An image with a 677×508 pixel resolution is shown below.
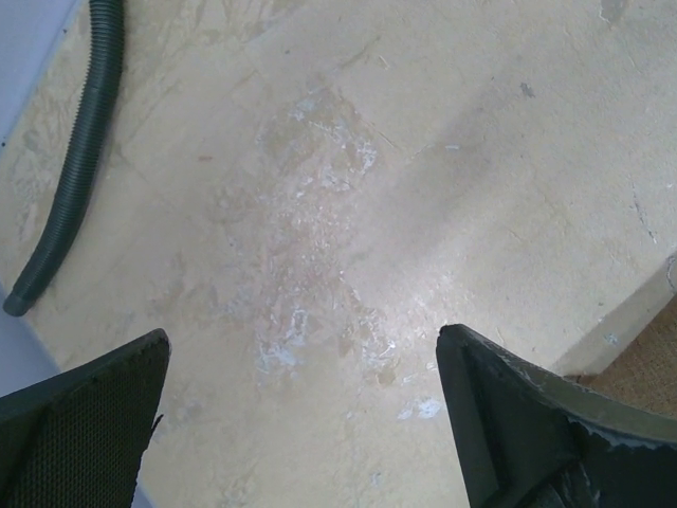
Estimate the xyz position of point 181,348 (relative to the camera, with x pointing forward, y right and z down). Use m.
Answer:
(0.393, -0.137, 0.082)

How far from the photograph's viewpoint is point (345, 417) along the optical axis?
13.45 inches

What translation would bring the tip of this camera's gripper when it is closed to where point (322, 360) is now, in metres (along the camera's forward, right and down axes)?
(0.196, -0.003, 0.054)

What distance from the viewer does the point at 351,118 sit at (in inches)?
12.35

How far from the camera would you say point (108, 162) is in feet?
1.31

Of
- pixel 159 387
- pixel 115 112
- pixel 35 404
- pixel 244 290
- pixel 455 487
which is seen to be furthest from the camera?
pixel 115 112

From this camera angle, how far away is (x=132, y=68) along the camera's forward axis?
0.38 meters

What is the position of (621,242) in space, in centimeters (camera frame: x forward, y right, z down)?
(26.3, 16.4, -0.6)

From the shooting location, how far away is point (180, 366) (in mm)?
395

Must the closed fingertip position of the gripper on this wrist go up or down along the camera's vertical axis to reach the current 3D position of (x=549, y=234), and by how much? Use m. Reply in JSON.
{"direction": "up", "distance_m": 0.038}

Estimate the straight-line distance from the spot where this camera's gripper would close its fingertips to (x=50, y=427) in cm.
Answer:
7.9

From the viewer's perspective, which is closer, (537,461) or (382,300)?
(537,461)

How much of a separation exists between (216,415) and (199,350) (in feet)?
0.19

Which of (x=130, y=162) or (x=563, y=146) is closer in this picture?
(x=563, y=146)

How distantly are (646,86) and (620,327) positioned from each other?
0.14 meters

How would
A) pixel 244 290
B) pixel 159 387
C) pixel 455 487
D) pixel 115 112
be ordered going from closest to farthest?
1. pixel 159 387
2. pixel 455 487
3. pixel 244 290
4. pixel 115 112

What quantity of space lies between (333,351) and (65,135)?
319mm

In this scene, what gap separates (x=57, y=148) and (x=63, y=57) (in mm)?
82

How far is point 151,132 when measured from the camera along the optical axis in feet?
1.24

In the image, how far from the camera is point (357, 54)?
30.7 cm

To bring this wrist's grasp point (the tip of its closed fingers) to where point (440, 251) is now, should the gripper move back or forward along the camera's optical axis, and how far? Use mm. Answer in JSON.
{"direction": "forward", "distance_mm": 154}

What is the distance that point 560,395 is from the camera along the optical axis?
0.09 metres

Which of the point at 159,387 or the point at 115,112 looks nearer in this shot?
the point at 159,387

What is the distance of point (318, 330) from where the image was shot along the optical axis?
34.2cm

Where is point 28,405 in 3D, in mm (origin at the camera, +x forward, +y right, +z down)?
(84, -59, 29)

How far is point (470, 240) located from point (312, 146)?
0.13 m

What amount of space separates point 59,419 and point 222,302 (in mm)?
287
